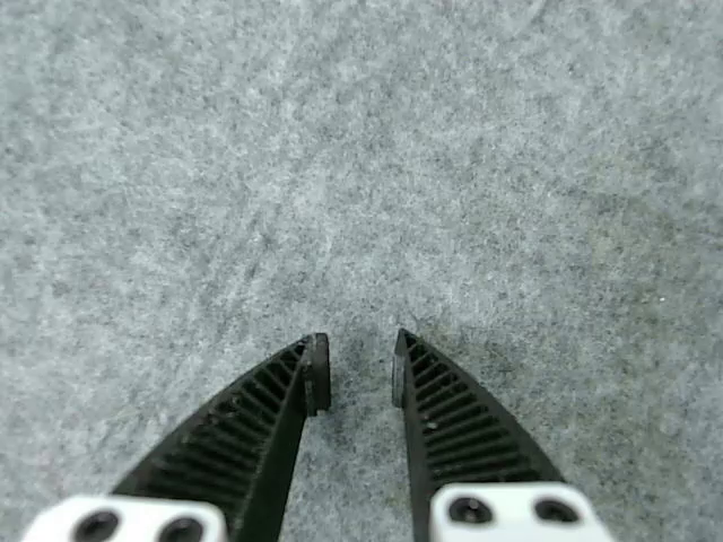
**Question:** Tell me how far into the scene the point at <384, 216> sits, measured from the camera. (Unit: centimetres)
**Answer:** 15 centimetres

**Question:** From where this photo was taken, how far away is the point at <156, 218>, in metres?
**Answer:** 0.15 metres

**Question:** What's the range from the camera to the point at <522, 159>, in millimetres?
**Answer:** 146 millimetres

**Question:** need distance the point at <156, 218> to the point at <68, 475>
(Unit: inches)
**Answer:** 3 inches

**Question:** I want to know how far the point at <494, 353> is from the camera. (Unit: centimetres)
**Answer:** 14 centimetres

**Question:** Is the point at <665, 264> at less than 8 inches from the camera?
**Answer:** yep

